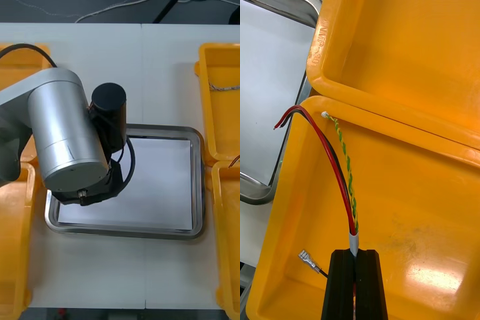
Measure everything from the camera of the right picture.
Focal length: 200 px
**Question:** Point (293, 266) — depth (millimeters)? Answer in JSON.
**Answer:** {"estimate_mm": 311}

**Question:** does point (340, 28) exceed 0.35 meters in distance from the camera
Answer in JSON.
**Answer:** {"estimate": false}

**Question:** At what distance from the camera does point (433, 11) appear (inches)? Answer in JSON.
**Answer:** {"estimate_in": 8.5}

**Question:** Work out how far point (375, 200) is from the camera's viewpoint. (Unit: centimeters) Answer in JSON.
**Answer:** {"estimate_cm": 27.3}

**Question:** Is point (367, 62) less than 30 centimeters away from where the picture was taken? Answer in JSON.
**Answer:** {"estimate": true}

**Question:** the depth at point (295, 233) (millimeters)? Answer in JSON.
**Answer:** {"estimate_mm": 295}

